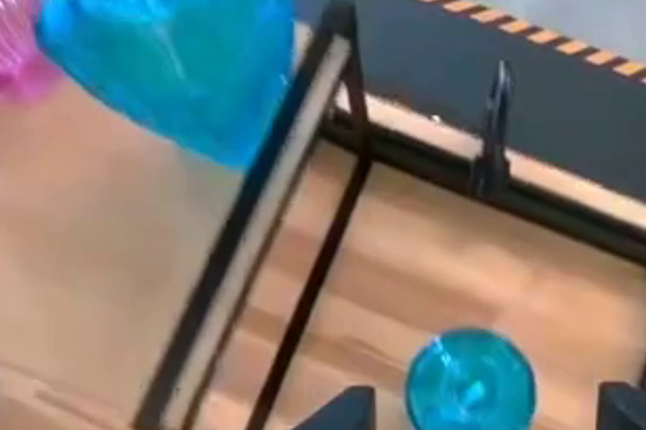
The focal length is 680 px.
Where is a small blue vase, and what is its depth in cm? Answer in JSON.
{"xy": [468, 378], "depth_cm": 35.8}
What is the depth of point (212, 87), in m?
0.23
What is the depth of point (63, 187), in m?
0.31
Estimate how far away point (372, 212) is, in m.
0.46
